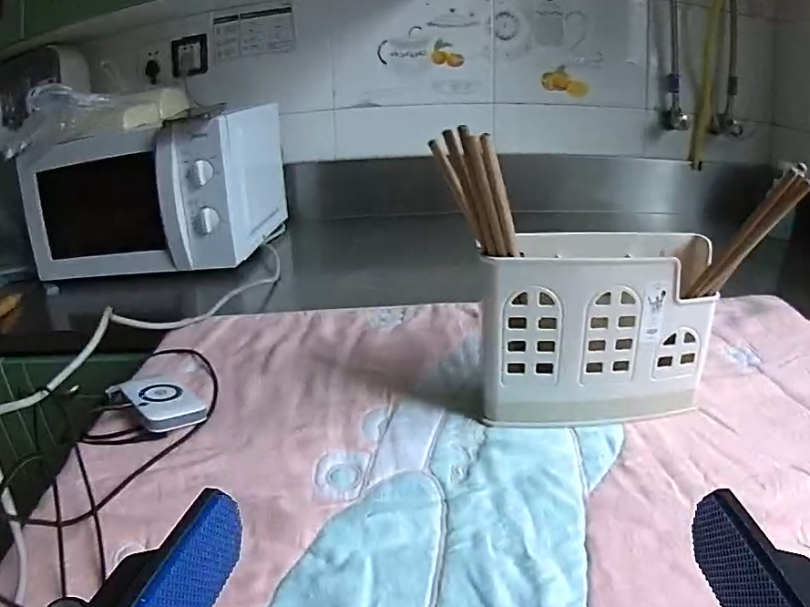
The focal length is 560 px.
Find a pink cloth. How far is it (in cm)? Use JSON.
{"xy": [788, 426], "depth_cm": 43.5}
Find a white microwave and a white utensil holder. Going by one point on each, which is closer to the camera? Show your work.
White microwave: pixel (180, 196), depth ≈ 76.2 cm
White utensil holder: pixel (590, 335), depth ≈ 42.2 cm
Compare the depths: 42.2 < 76.2
Answer: white utensil holder
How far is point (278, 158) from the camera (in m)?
1.014
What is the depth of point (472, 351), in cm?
57.4
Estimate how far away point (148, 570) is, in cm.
7.7
